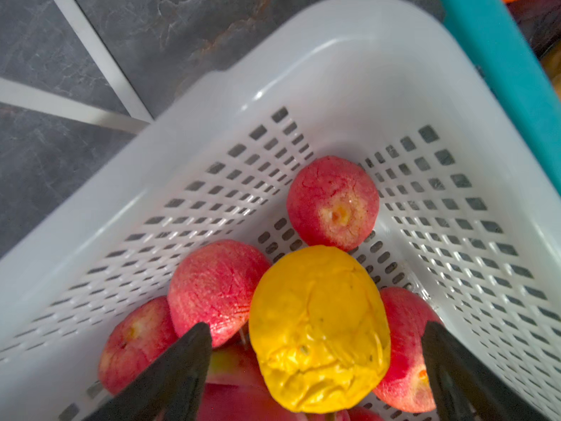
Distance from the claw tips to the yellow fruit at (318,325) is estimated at 0.6 cm.
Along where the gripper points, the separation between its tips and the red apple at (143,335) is 3.3 cm.
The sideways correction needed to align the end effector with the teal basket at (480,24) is 5.0 cm right.
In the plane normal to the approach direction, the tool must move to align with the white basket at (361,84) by 1.8 cm right and 8.3 cm up.
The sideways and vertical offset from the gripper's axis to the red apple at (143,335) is 10.2 cm left and 4.5 cm down.
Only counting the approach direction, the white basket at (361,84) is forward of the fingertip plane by 3.2 cm.
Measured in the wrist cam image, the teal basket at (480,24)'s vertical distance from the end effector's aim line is 9.9 cm up.
